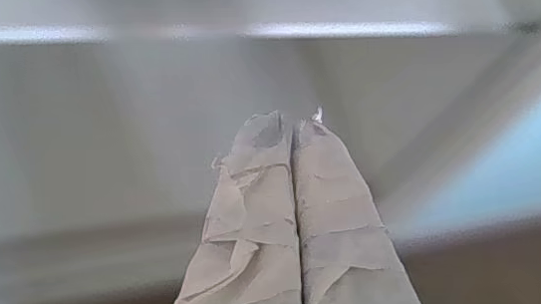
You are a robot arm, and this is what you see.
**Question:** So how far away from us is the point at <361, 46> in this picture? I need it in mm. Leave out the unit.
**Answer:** 1187

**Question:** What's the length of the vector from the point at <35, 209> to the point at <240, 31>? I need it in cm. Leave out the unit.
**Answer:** 46.2

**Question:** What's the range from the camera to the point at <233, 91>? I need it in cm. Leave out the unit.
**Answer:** 120.3

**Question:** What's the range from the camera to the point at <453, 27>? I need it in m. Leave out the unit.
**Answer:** 0.807

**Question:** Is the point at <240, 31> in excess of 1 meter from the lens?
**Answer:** No.

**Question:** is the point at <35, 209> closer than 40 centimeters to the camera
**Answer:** No.

